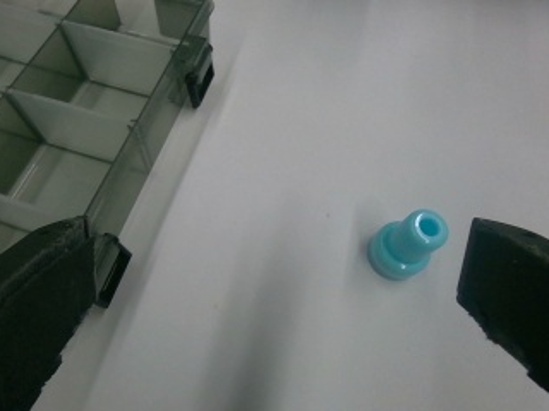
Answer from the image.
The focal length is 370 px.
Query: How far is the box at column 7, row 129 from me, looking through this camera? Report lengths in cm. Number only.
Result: 16.6
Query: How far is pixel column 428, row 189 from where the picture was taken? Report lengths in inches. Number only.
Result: 8.4
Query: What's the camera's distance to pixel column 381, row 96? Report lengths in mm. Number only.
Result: 238
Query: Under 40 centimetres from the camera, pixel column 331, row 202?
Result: Yep.
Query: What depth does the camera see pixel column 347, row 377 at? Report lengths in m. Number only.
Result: 0.166
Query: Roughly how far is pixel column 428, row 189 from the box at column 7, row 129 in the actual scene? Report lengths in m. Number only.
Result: 0.218
